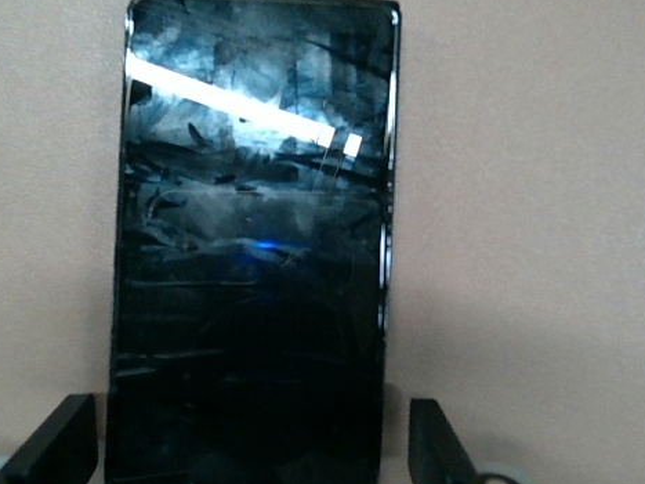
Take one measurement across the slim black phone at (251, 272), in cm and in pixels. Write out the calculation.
Physical span ≈ 7.0 cm
Edges: (116, 266), (387, 279)
Span in pixels = sqrt((387 - 116)^2 + (279 - 266)^2) = 271 px
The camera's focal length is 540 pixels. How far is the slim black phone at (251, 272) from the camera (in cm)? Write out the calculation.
Depth = focal length * physical span / span in pixels = 540 * 7.0 / 271 = 13.9 cm
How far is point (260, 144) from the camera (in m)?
0.14
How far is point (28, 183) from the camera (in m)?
0.15
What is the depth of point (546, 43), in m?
0.15
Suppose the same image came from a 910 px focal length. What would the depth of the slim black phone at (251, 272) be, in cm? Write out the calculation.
Depth = focal length * physical span / span in pixels = 910 * 7.0 / 271 = 23.5 cm
